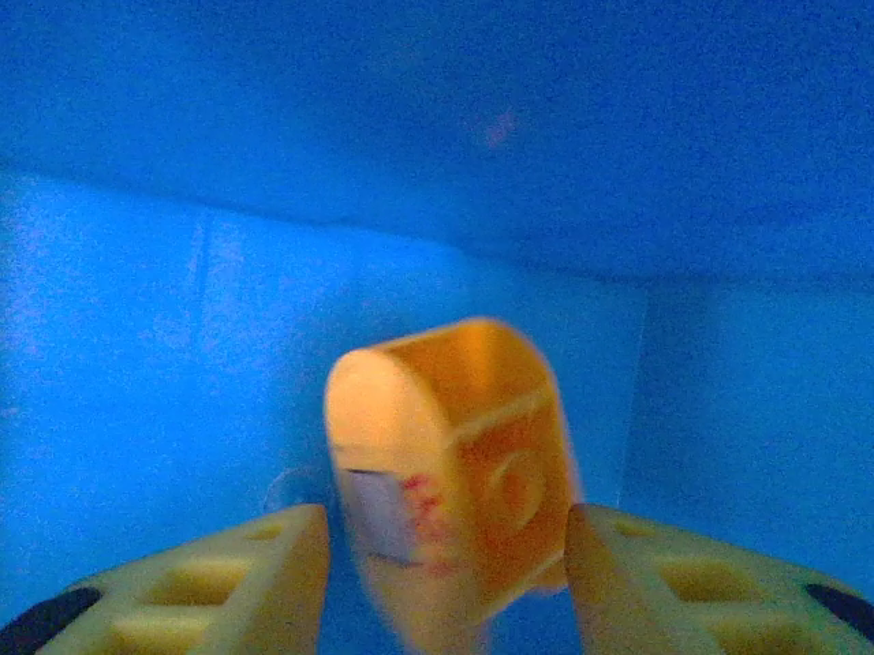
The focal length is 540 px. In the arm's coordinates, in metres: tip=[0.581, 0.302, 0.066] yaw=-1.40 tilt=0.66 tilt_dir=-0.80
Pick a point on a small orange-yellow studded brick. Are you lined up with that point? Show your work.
Small orange-yellow studded brick: pixel (464, 450)
Going straight down, the gripper lands at: (447, 531)
Error right in the picture ≈ 0.001 m
Error up in the picture ≈ 0.016 m
Picture right, in the arm's axes = (cos(yaw), sin(yaw)) = (cos(-1.40), sin(-1.40)) = (0.170, -0.985)
Picture up, in the arm's axes = (-sin(yaw), cos(yaw)) = (0.985, 0.170)
Move = error right × picture right + error up × picture up = 0.001 × (0.170, -0.985) + 0.016 × (0.985, 0.170) = (0.016, 0.002) m
Target = tip + move = (0.581, 0.302) + (0.016, 0.002) = (0.597, 0.304) m
Length of the move = √(0.016² + 0.002²) = 0.016 m
Lined up (within 0.02 m)? 0.016 < 0.02, so yes
